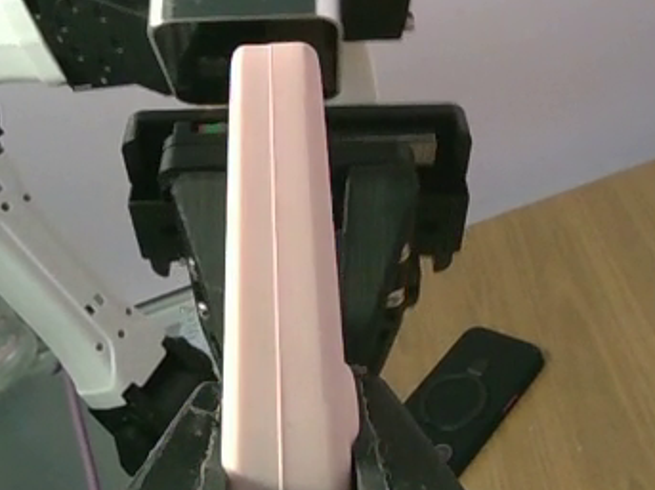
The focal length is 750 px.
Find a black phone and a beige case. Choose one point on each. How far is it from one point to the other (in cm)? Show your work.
Black phone: pixel (484, 374), depth ≈ 58.2 cm
Beige case: pixel (289, 384), depth ≈ 6.9 cm
Difference in the image plane ≈ 21.0 cm
Depth difference = 58.2 - 6.9 = 51.3 cm
Total distance = √(difference in the image plane² + depth difference²) = √(21.0² + 51.3²) = 55.4 cm
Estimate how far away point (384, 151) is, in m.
0.204
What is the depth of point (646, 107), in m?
0.759
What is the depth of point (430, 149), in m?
0.217
